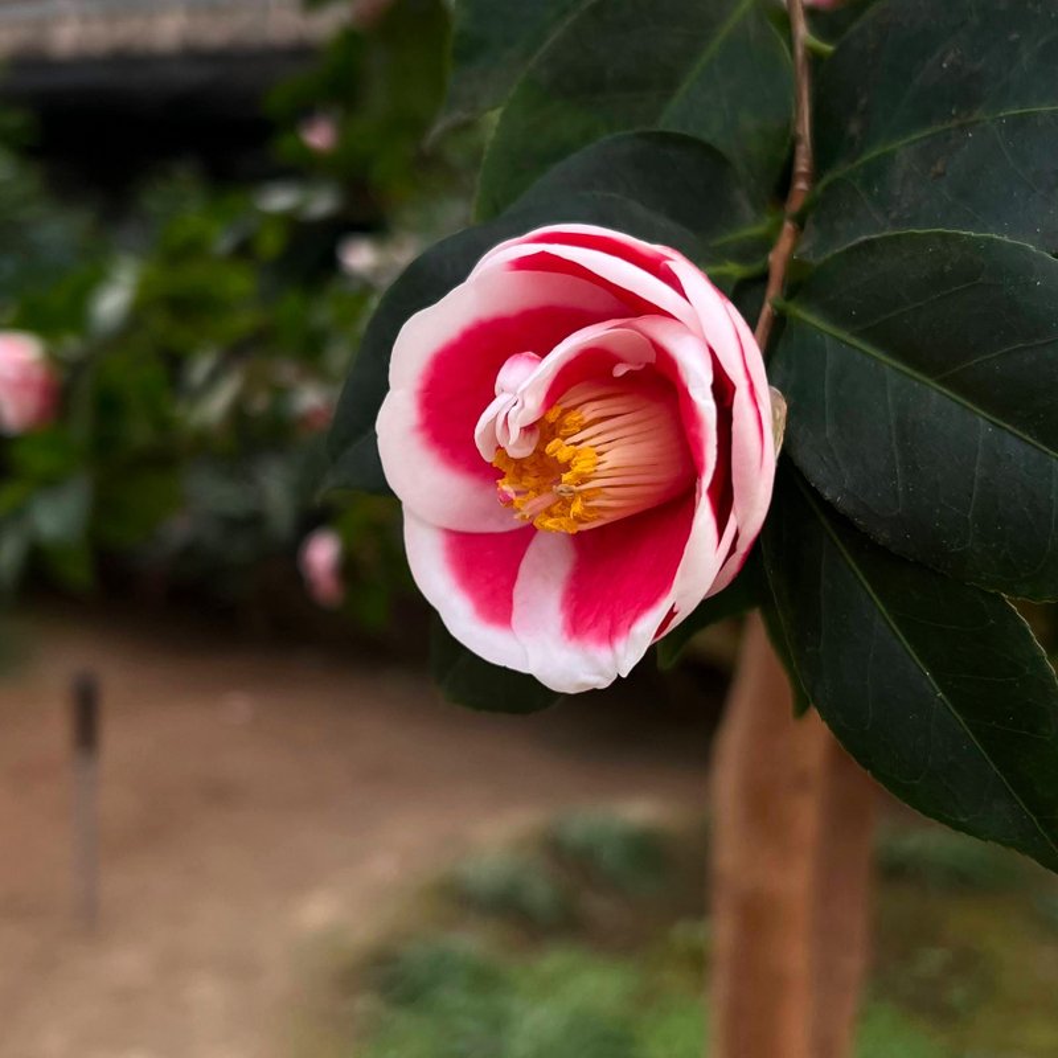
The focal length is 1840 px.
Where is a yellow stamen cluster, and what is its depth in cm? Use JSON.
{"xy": [598, 459], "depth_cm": 28.6}
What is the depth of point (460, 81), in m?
0.378
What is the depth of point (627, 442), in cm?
29.1
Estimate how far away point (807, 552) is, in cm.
29.7
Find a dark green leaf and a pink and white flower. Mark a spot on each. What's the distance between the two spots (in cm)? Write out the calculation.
Dark green leaf: at (566, 193), depth ~ 31.3 cm
Pink and white flower: at (575, 451), depth ~ 28.5 cm
Offset in the image plane ~ 4.5 cm
Depth offset = 31.3 - 28.5 = 2.8 cm
Total distance = sqrt(offset in the image plane**2 + depth offset**2) = sqrt(4.5**2 + 2.8**2) = 5.3 cm
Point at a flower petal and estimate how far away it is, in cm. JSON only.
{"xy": [741, 414], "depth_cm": 26.8}
